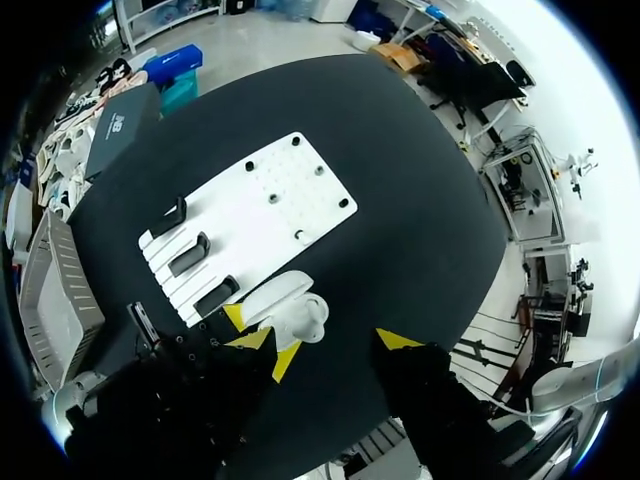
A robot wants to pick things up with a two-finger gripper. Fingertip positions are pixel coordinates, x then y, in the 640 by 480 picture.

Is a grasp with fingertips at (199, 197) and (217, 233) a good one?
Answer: No

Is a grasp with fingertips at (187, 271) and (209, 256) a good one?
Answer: No

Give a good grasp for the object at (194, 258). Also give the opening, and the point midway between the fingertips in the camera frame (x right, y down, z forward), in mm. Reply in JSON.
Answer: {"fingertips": [[186, 244], [203, 270]], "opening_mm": 42, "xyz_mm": [-167, 7, 235]}

